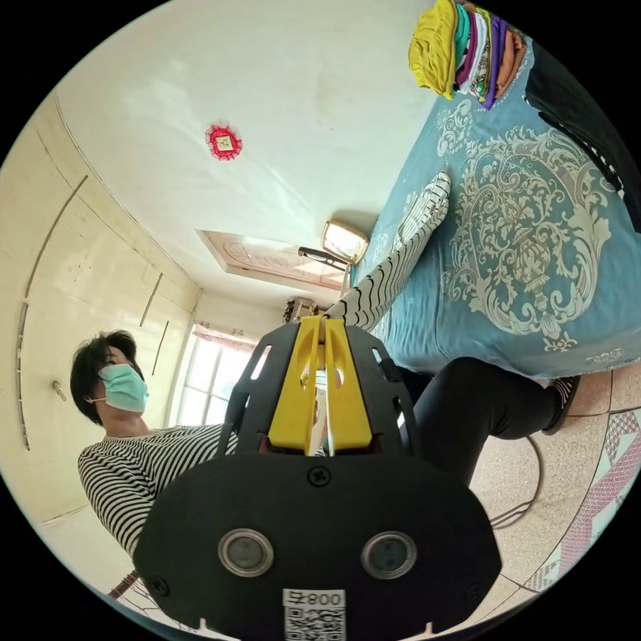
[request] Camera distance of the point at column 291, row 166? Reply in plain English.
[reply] It's roughly 1.14 m from the lens.
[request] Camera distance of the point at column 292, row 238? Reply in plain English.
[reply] It's roughly 1.97 m from the lens.
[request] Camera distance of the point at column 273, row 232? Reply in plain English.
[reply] It's roughly 1.94 m from the lens.
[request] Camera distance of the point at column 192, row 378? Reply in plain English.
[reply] It's roughly 4.02 m from the lens.
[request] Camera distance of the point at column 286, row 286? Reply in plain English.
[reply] It's roughly 3.21 m from the lens.
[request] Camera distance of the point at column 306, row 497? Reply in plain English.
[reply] It's roughly 0.04 m from the lens.
